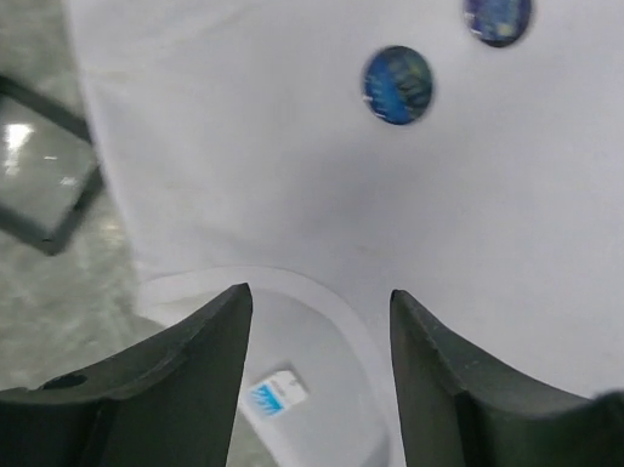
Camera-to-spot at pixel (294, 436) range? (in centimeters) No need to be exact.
29 centimeters
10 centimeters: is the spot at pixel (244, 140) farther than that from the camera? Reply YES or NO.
YES
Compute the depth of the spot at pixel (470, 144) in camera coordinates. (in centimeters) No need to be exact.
28 centimeters
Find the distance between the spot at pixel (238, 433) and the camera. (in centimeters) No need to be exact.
29 centimeters
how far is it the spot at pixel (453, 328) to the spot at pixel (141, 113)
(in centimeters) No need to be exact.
22 centimeters
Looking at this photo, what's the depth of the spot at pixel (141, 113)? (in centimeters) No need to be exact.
26 centimeters
